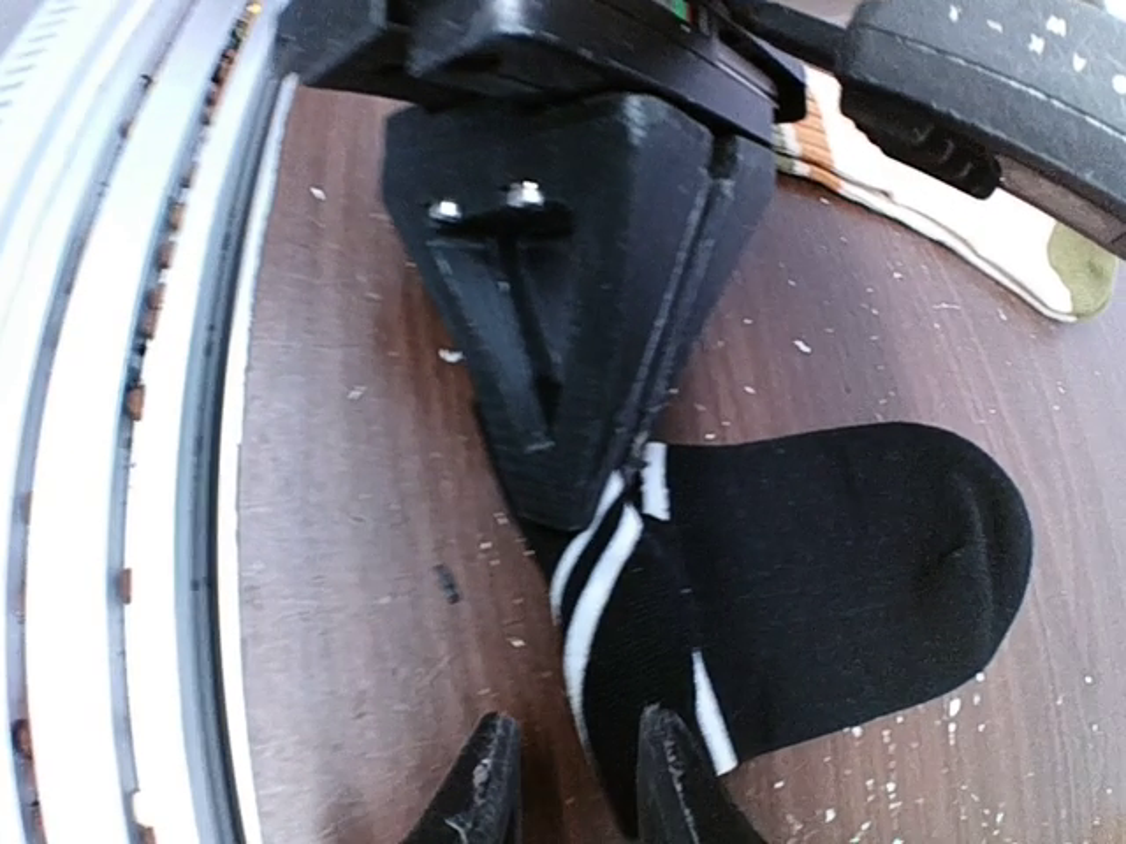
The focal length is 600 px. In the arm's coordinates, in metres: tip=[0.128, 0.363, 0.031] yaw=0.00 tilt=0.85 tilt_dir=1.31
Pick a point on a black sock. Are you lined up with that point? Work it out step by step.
Black sock: pixel (792, 589)
Spot straight below the gripper: (548, 725)
Offset right in the image ≈ 0.060 m
Offset up in the image ≈ 0.028 m
Image right, in the arm's axes = (cos(yaw), sin(yaw)) = (cos(0.00), sin(0.00)) = (1.000, 0.000)
Image up, in the arm's axes = (-sin(yaw), cos(yaw)) = (0.000, 1.000)
Move = offset right × image right + offset up × image up = 0.060 × (1.000, 0.000) + 0.028 × (0.000, 1.000) = (0.060, 0.028) m
New position = tip + move = (0.128, 0.363) + (0.060, 0.028) = (0.188, 0.391) m
Length of the move = √(0.060² + 0.028²) = 0.066 m
Lined up (within 0.02 m)? 0.066 ≥ 0.02, so no
